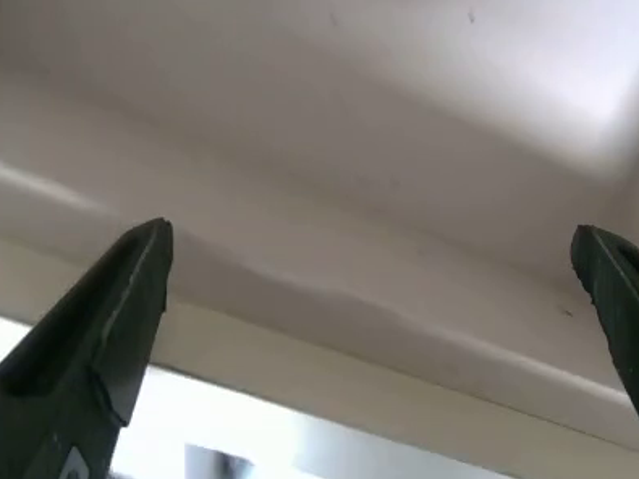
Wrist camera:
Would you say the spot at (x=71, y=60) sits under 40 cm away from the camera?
Yes.
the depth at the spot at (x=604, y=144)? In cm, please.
26.7 cm.
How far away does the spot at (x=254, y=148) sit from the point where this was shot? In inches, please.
10.1 in.
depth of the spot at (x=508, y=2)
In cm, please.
24.6 cm.
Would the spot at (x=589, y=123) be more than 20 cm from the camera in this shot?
Yes.
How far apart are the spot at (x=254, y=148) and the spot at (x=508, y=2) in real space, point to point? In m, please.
0.137 m.
